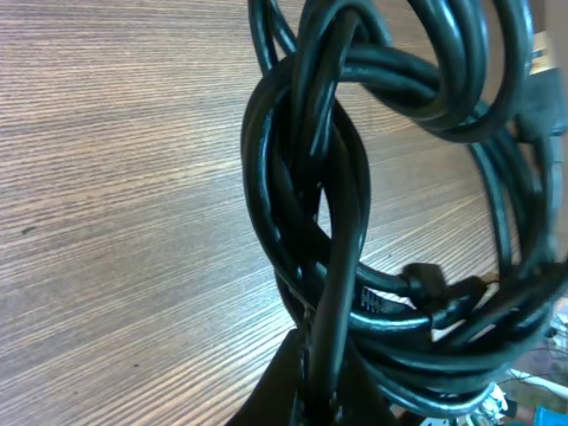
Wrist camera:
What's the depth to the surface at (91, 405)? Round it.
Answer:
10 inches
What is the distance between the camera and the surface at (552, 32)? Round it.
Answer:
24 inches
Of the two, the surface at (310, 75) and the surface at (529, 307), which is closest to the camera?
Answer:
The surface at (310, 75)
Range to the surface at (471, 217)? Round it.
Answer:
21 inches
